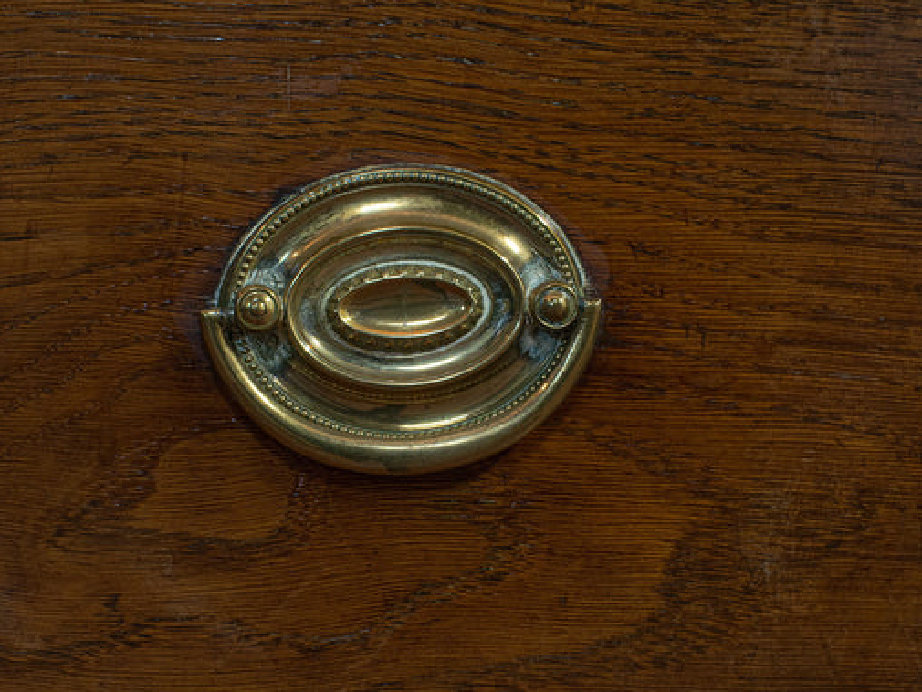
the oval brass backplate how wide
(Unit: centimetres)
8.5 cm, roughly.
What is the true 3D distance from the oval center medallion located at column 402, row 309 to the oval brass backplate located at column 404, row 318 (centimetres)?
About 0.2 cm, straight-line.
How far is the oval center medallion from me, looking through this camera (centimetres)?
About 38.9 cm from the camera.
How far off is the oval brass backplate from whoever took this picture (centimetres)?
I'd estimate 38.9 cm.
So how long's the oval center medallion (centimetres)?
3.2 cm.
